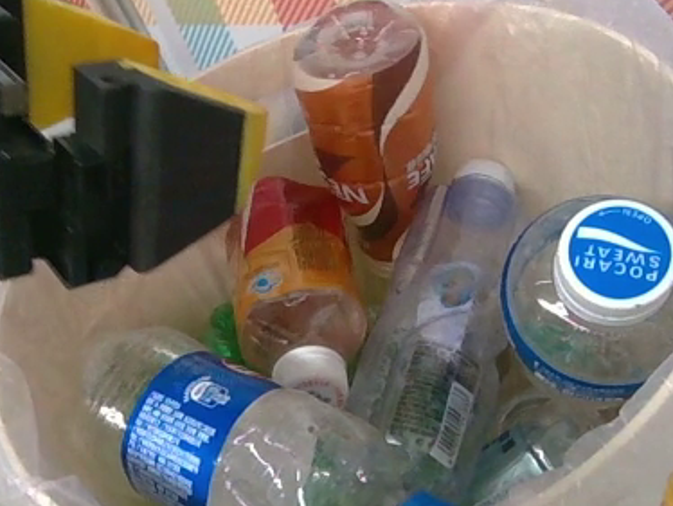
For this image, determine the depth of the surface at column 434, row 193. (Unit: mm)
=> 361 mm.
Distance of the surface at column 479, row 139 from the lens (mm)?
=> 368 mm.
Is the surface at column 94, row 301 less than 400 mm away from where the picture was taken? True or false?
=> True.
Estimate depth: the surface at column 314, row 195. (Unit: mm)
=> 354 mm.
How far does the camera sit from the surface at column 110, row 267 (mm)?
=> 210 mm.
